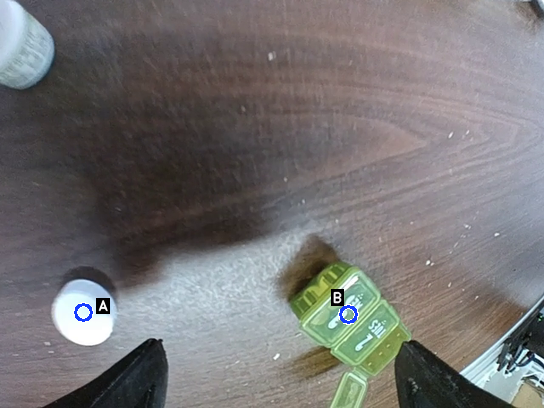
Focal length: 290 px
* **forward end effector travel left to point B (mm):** 39
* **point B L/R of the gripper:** right
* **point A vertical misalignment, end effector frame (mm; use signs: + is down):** -4
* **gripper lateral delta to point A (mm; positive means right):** -88
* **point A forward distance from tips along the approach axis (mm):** 11
